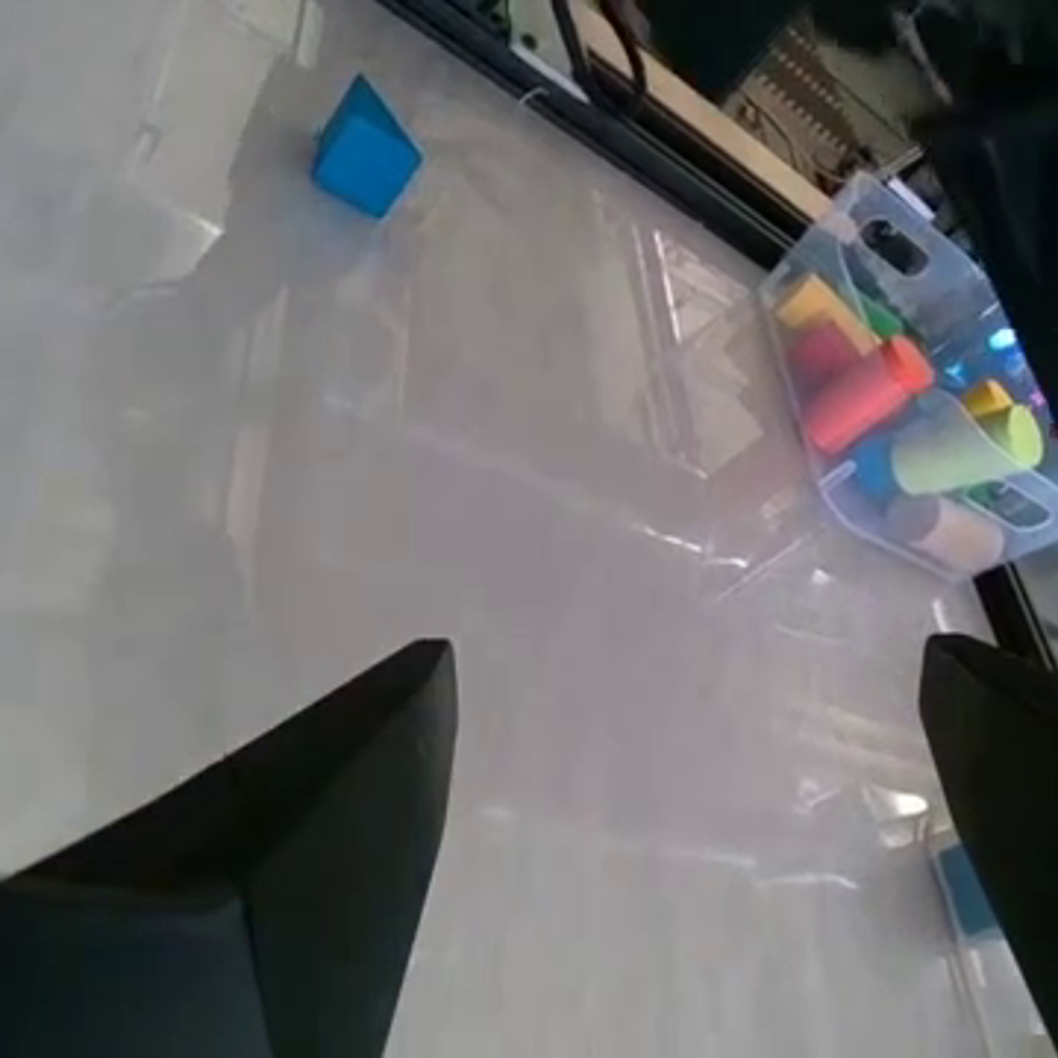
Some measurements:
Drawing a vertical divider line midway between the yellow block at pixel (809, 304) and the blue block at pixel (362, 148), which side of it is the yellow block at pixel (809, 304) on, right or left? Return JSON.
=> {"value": "right"}
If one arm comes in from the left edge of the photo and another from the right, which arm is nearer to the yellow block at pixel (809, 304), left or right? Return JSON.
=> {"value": "right"}
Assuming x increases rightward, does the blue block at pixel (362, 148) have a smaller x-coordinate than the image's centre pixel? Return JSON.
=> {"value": "yes"}
